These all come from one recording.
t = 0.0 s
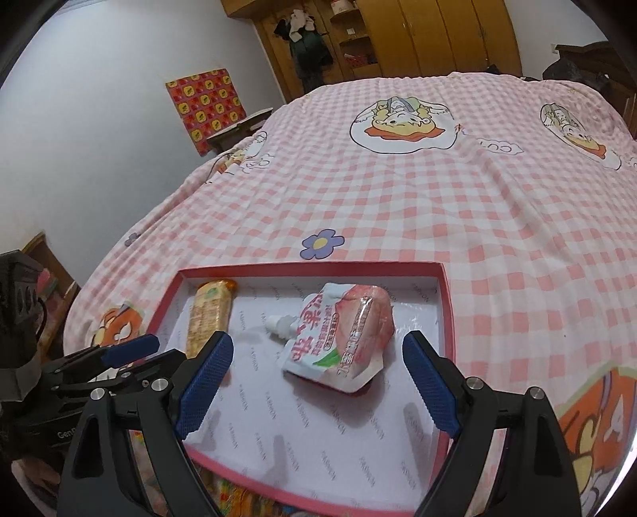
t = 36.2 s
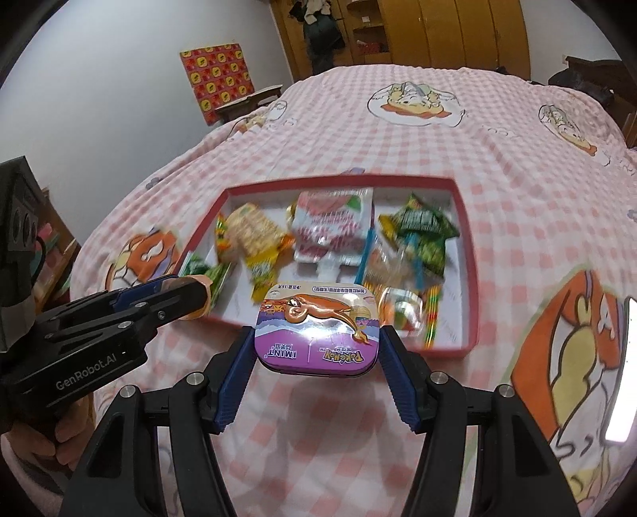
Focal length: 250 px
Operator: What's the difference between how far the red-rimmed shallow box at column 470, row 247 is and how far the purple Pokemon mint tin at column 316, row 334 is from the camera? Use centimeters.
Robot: The red-rimmed shallow box at column 470, row 247 sits 6.1 cm further back.
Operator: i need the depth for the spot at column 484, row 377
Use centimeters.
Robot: Estimated at 13.1 cm.
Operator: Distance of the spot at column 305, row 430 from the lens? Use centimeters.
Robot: The camera is 14.5 cm from the spot at column 305, row 430.
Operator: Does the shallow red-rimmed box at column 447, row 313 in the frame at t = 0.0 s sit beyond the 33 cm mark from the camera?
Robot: no
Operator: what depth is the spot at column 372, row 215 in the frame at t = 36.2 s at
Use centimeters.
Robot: It's roughly 20.6 cm from the lens.
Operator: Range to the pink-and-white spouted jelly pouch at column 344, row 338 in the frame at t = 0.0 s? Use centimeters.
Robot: Approximately 14.3 cm.
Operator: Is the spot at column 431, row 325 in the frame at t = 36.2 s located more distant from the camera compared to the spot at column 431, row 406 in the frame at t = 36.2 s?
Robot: yes
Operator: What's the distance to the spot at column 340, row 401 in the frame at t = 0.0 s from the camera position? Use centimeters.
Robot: 15.1 cm from the camera.
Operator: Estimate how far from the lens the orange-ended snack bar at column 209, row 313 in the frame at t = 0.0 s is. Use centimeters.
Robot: About 21.1 cm.
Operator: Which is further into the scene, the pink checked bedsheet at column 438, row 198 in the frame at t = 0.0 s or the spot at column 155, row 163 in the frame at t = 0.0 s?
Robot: The spot at column 155, row 163 in the frame at t = 0.0 s is the more distant one.
